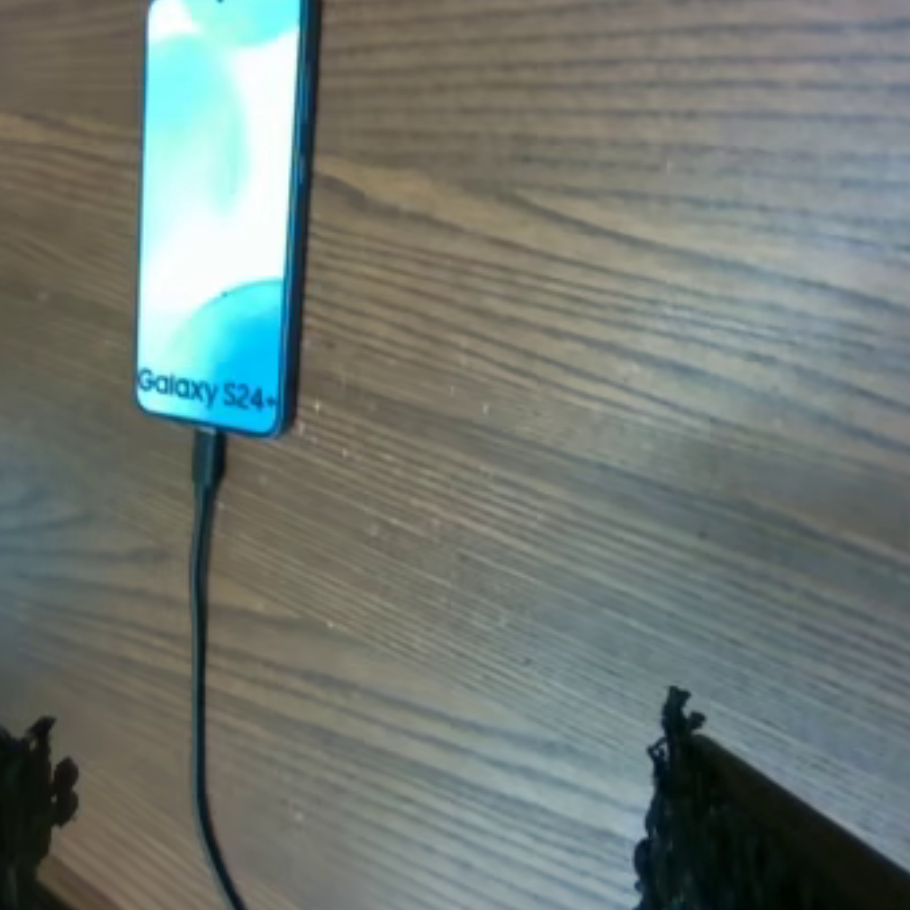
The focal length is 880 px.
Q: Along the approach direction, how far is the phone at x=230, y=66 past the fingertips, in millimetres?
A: 263 millimeters.
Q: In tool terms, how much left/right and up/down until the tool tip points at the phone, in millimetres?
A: Left 46 millimeters, up 68 millimeters.
